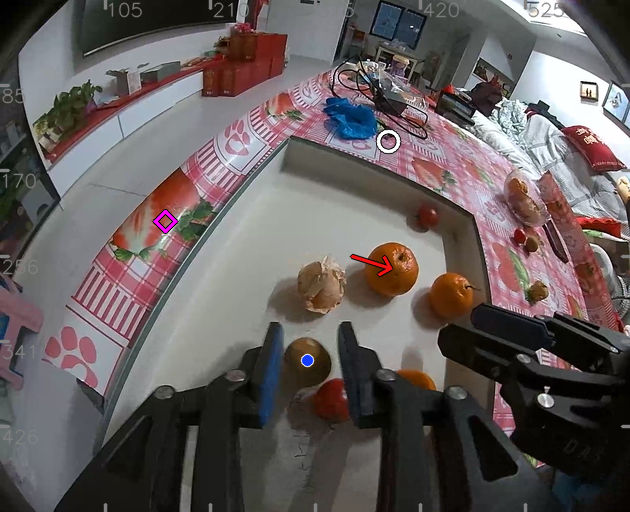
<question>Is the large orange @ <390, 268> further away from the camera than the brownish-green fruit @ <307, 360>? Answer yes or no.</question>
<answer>Yes</answer>
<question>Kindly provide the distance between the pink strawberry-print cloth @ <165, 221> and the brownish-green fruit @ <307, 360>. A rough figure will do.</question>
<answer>14 cm</answer>
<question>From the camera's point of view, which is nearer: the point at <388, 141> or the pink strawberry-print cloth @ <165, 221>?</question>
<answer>The pink strawberry-print cloth @ <165, 221></answer>
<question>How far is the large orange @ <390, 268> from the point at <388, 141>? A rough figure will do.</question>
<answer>28 cm</answer>
